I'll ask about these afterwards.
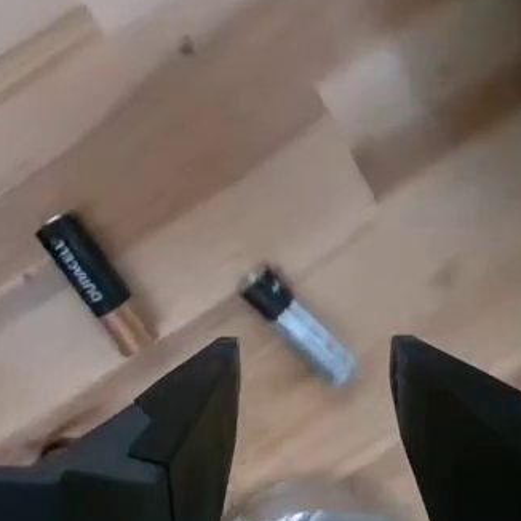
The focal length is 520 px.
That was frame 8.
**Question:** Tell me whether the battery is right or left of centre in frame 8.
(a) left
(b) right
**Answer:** a

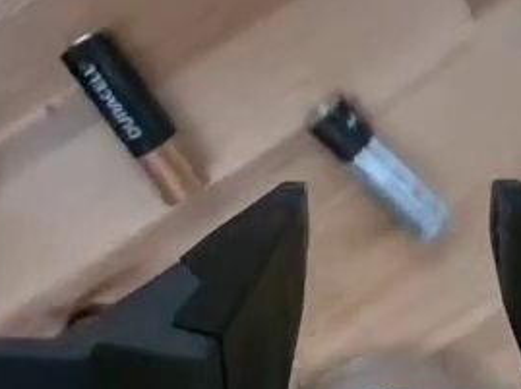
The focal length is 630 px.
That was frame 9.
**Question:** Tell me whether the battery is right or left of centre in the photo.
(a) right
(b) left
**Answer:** b

